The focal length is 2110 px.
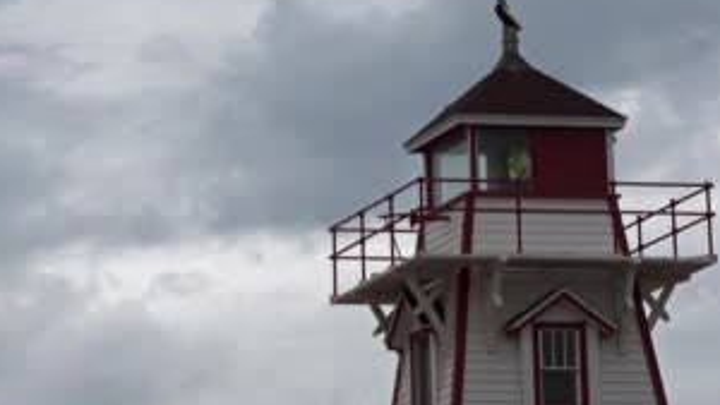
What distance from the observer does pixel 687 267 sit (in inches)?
1464

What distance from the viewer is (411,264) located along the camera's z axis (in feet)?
120

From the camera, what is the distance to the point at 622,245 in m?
37.2

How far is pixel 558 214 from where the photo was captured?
121 feet

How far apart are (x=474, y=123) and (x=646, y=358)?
5222mm

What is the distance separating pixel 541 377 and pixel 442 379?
5.71ft

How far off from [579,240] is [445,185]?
2.62 metres

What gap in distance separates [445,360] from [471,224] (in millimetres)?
2517

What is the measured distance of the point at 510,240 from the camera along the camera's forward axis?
36.5 m

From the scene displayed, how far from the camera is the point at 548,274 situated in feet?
121

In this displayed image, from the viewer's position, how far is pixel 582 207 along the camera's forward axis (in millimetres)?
37042

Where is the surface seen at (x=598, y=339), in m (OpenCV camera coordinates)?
(4.21, 2.41, 37.21)

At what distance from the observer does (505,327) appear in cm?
3659

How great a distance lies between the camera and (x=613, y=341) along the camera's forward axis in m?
37.3

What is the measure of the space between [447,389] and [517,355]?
52.8 inches

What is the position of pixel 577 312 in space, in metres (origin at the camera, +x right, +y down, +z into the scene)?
(3.79, 1.93, 36.84)

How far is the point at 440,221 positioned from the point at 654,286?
4043 millimetres

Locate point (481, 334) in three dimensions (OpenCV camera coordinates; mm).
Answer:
(2097, 2284, 36531)
